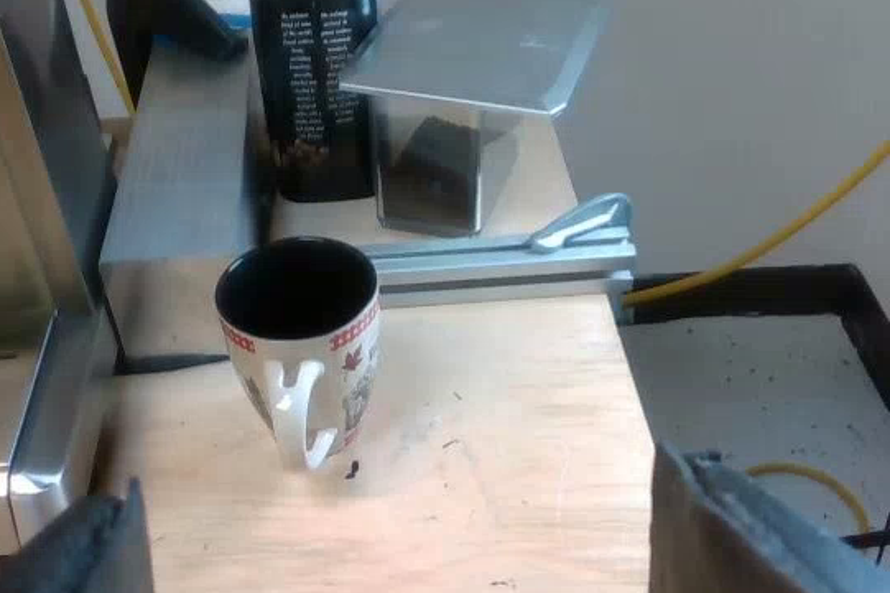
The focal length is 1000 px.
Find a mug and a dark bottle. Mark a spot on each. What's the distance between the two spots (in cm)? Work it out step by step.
Mug: at (301, 341), depth: about 47.1 cm
Dark bottle: at (311, 60), depth: about 64.1 cm
Difference across the image: about 17.9 cm
Depth difference = 64.1 - 47.1 = 17.0 cm
Straight-line distance = sqrt(difference across the image^2 + depth difference^2) = sqrt(17.9^2 + 17.0^2) = 24.7 cm
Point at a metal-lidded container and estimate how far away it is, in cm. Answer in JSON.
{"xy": [471, 88], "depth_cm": 59.9}
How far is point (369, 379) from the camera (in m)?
0.53
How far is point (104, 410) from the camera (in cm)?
58.8
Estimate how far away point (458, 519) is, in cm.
51.3
